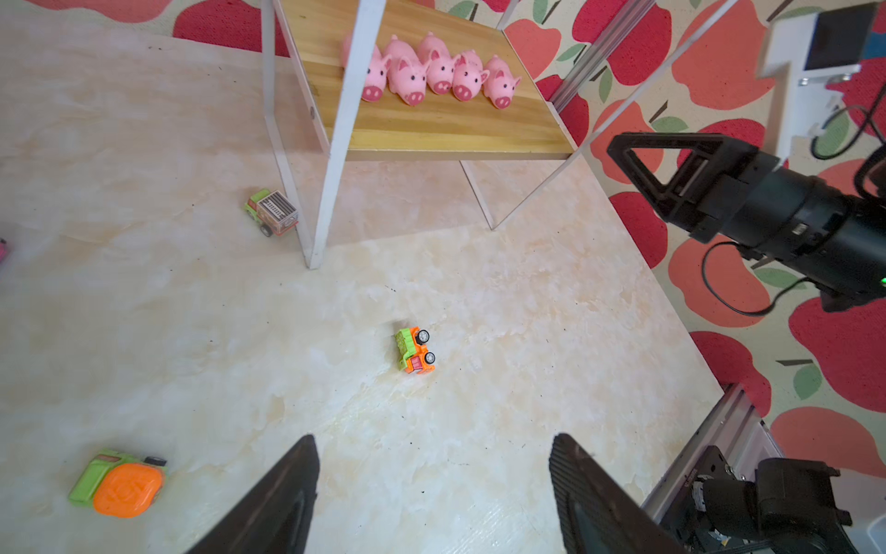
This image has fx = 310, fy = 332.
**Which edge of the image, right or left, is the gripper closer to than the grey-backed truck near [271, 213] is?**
right

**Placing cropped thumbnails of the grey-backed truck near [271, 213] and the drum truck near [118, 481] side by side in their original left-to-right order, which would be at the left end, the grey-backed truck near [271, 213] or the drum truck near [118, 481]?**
the drum truck

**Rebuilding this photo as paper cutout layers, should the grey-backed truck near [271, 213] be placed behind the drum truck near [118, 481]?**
yes

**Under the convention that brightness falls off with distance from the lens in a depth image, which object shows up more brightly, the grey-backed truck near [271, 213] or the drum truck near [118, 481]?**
the drum truck

